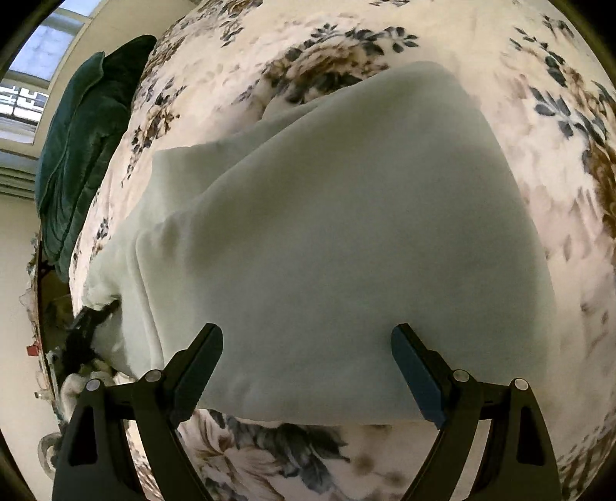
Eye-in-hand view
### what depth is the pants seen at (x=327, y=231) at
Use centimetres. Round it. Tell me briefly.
About 14 centimeters.

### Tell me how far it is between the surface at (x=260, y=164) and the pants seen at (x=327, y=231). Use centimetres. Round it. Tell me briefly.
Straight line: 6 centimeters.

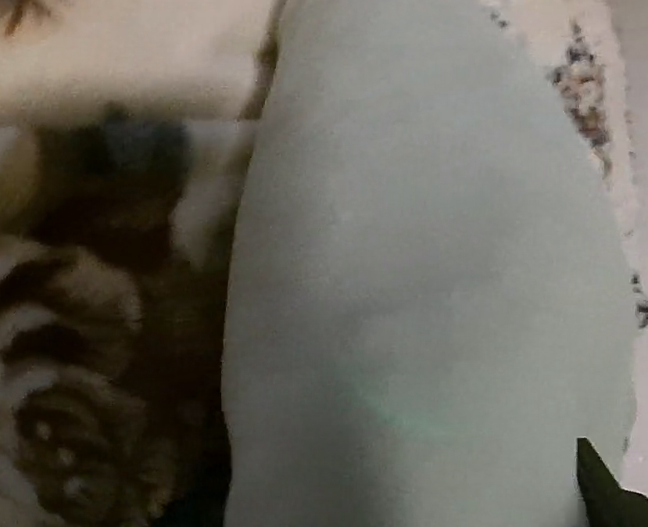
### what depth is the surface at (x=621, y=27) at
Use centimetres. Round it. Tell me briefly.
About 78 centimeters.

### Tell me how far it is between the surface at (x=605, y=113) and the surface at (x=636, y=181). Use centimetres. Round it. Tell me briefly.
Straight line: 17 centimeters.

